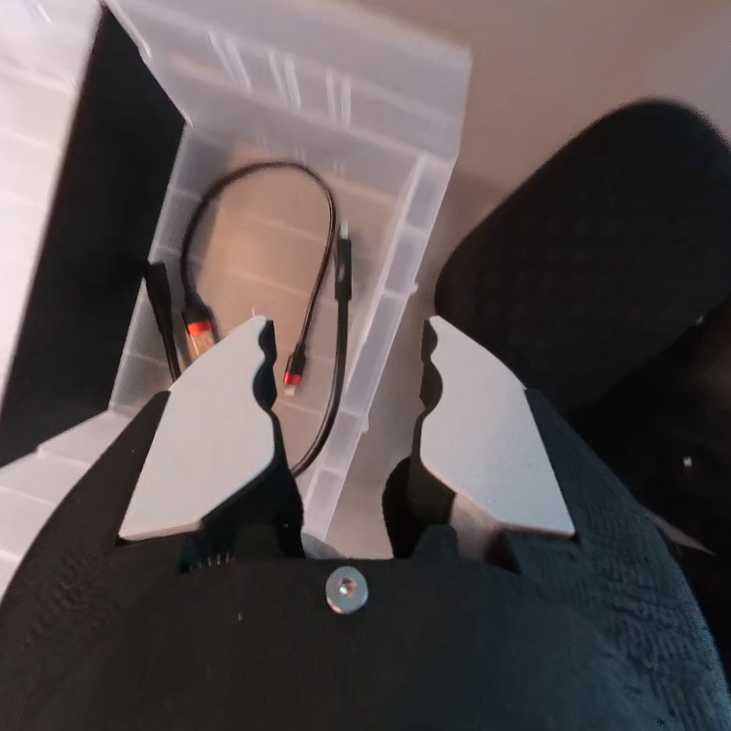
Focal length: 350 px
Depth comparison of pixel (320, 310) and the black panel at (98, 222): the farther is pixel (320, 310).
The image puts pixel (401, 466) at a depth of 23 cm.
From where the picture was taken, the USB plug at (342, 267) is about 20 cm away.
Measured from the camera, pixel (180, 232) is 20 cm away.
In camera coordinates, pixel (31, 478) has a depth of 16 cm.
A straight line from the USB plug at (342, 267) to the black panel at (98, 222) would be 12 cm long.
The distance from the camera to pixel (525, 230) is 20 cm.
